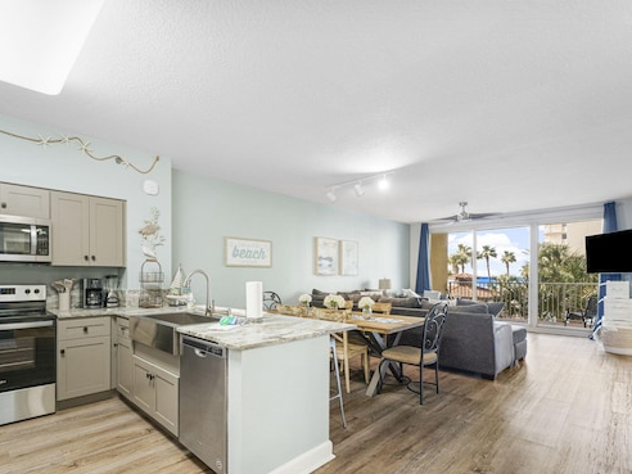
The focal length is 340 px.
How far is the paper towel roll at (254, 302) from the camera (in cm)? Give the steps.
Endpoints: (254, 281), (254, 319)
Physical size: about 27.7 cm
Apparent size = 319 - 281 = 38 px
Distance from the camera = focal length * physical size / apparent size = 340 * 27.7 / 38 = 247.8 cm
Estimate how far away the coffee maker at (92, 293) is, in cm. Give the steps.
Endpoints: (92, 277), (92, 308)
Physical size: about 31.3 cm
Apparent size = 308 - 277 = 31 px
Distance from the camera = focal length * physical size / apparent size = 340 * 31.3 / 31 = 343.3 cm
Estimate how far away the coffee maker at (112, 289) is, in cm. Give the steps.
Endpoints: (112, 274), (112, 307)
Physical size: about 35.3 cm
Apparent size = 307 - 274 = 33 px
Distance from the camera = focal length * physical size / apparent size = 340 * 35.3 / 33 = 363.7 cm
